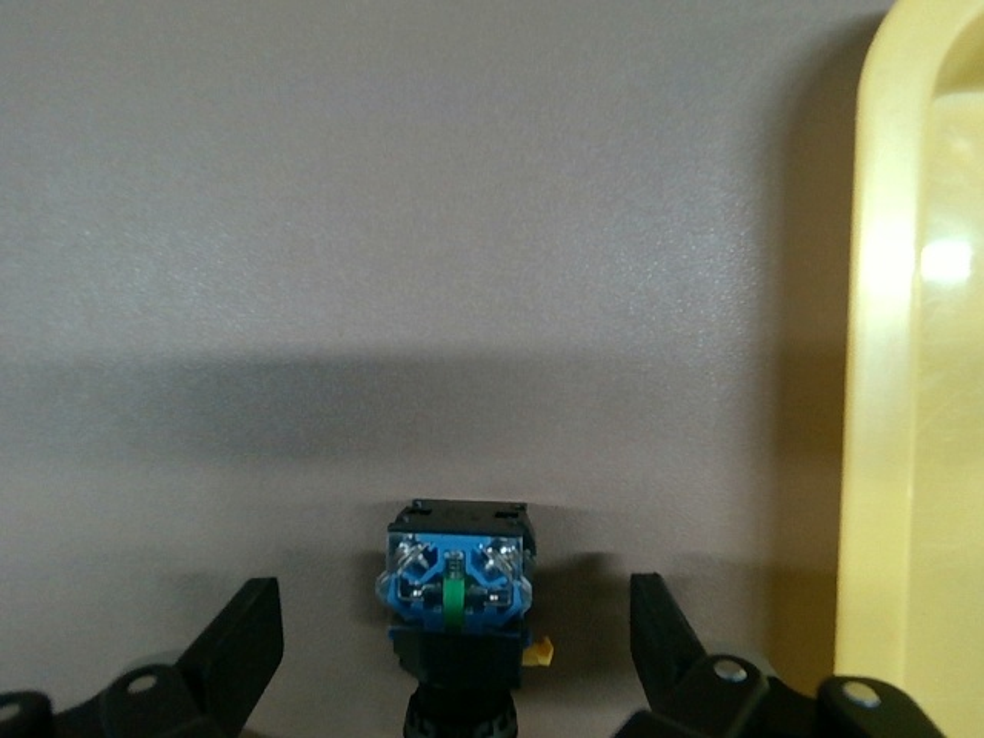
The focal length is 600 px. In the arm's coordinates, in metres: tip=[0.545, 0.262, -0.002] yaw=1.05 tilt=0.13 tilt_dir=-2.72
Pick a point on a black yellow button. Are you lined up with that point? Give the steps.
Black yellow button: at (457, 585)
Spot straight below the gripper: (456, 588)
Gap right in the picture ≈ 0.005 m
Gap up in the picture ≈ 0.013 m
Picture right, in the arm's axes = (cos(yaw), sin(yaw)) = (cos(1.05), sin(1.05)) = (0.498, 0.867)
Picture up, in the arm's axes = (-sin(yaw), cos(yaw)) = (-0.867, 0.498)
Move = gap right * picture right + gap up * picture up = 0.005 * (0.498, 0.867) + 0.013 * (-0.867, 0.498) = (-0.009, 0.011) m
Target = tip + move = (0.545, 0.262) + (-0.009, 0.011) = (0.536, 0.273) m
Length of the move = sqrt((-0.009)^2 + 0.011^2) = 0.014 m
Lined up (within 0.02 m)? 0.014 < 0.02, so yes
